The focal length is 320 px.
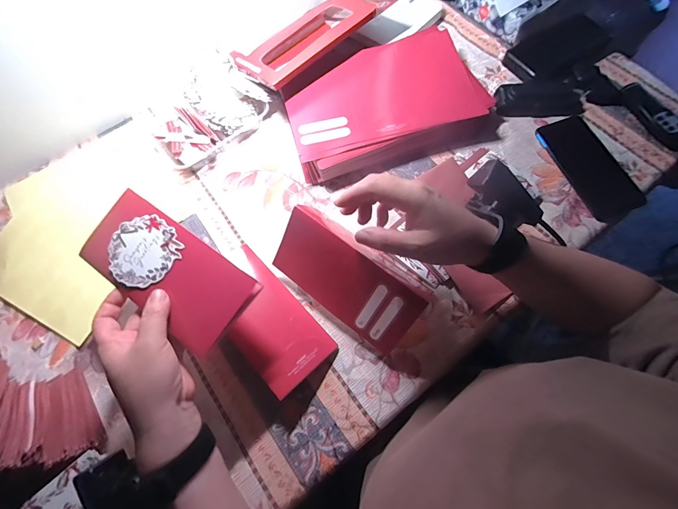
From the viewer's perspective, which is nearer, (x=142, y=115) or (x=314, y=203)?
(x=314, y=203)

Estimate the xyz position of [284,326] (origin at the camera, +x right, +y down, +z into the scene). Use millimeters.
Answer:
(-62, 82, 368)

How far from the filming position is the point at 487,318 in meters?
0.377

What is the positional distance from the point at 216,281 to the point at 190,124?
11.64 inches

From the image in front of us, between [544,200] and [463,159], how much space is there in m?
0.116

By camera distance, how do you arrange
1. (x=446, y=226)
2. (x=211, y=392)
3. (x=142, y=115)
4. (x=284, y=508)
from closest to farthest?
(x=446, y=226) < (x=284, y=508) < (x=211, y=392) < (x=142, y=115)

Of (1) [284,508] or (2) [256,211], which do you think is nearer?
(1) [284,508]

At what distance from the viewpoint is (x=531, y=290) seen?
324mm

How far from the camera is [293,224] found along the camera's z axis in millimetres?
361

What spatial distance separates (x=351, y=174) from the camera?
45.7cm

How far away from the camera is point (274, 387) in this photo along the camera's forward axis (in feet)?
1.090

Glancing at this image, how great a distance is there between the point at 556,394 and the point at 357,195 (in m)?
0.225

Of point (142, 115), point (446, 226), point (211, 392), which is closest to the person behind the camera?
point (446, 226)

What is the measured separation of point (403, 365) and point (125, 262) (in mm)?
308

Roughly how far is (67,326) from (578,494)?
1.705ft

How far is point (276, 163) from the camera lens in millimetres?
476

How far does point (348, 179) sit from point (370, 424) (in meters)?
0.311

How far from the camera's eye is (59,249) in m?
0.435

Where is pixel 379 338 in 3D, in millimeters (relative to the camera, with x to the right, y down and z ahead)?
(44, 92, 353)

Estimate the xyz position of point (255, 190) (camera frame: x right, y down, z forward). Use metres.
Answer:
(-0.120, -0.091, 0.460)

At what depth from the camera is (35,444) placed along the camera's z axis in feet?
0.995

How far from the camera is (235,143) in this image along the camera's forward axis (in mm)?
494

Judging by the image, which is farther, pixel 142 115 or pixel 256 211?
pixel 142 115
